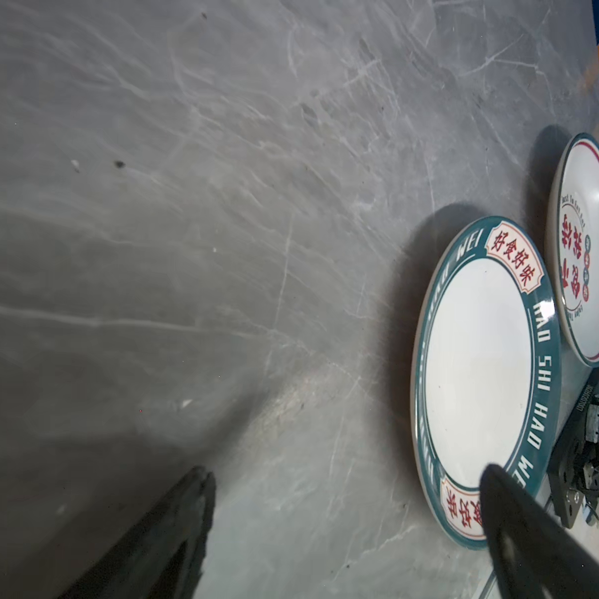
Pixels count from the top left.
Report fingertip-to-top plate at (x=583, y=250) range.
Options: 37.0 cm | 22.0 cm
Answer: 37.0 cm
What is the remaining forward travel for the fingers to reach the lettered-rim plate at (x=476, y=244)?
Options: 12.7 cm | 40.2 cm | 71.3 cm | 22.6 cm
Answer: 12.7 cm
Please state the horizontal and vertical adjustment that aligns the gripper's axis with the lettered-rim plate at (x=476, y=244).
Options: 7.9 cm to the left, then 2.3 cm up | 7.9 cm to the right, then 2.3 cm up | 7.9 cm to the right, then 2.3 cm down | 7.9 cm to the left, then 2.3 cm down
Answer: 7.9 cm to the right, then 2.3 cm up
